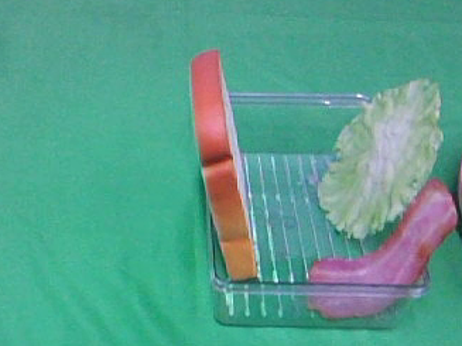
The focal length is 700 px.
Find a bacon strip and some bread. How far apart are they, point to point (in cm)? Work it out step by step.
Bacon strip: at (399, 260), depth ≈ 45.2 cm
Bread: at (214, 119), depth ≈ 41.1 cm
Gap across the image ≈ 14.9 cm
Depth gap = 45.2 − 41.1 = 4.1 cm
Total distance = √(gap across the image² + depth gap²) = √(14.9² + 4.1²) = 15.5 cm
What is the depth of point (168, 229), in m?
0.520
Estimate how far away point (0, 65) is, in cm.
64.8
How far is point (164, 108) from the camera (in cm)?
61.4
